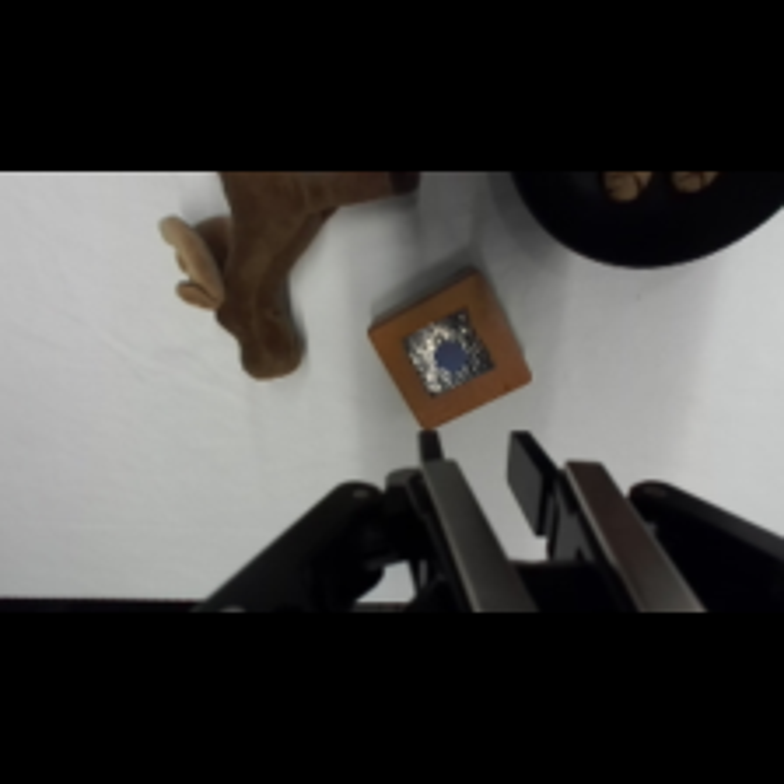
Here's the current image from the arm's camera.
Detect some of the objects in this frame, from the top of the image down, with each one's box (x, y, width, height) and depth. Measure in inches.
1. brown moose plush toy: [161, 172, 259, 210]; 11.1 in
2. black bowl: [514, 172, 270, 98]; 11.1 in
3. orange square box: [371, 270, 161, 160]; 11.4 in

